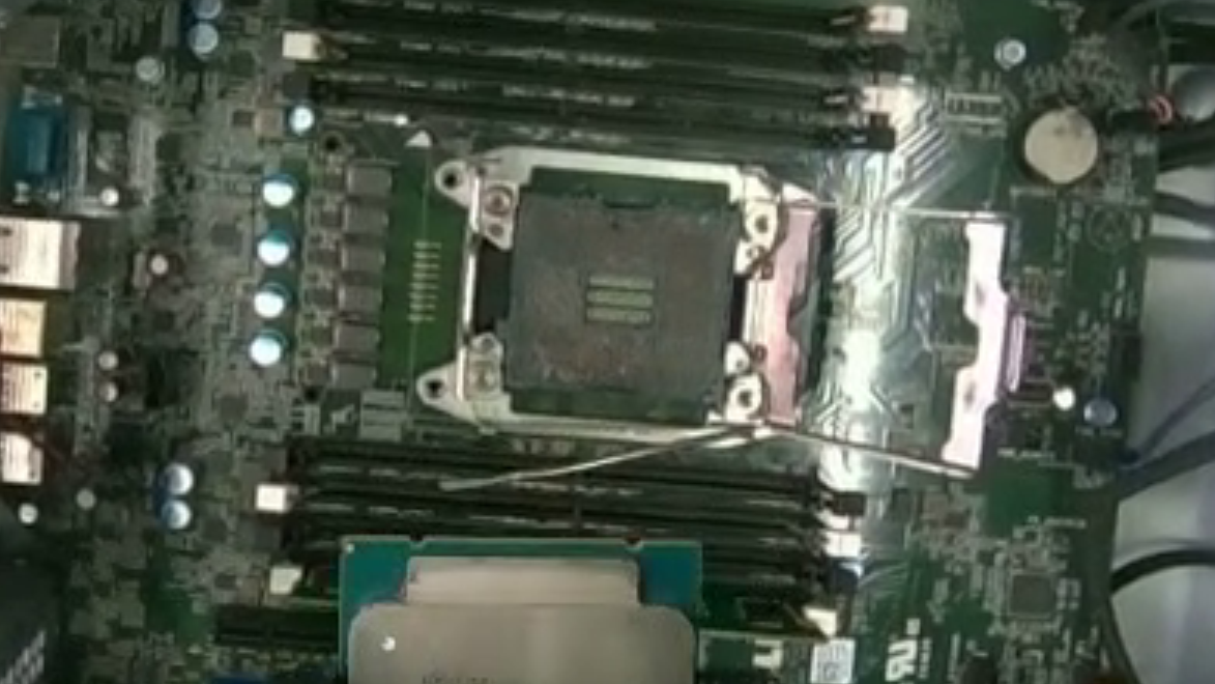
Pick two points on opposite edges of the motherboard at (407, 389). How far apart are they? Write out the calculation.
True size ≈ 30.2 cm
Opposite edges: (4, 372), (1122, 420)
Apparent size = √((1122 - 4)² + (420 - 372)²) = 1119 px
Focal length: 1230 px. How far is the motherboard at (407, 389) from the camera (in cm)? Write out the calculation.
Distance = focal length · true size / apparent size = 1230 · 30.2 / 1119 = 33.2 cm
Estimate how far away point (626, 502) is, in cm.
33.4
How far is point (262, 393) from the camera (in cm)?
33.4
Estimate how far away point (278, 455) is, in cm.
31.5
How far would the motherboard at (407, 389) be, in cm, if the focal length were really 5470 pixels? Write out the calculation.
Distance = focal length · true size / apparent size = 5470 · 30.2 / 1119 = 147.6 cm
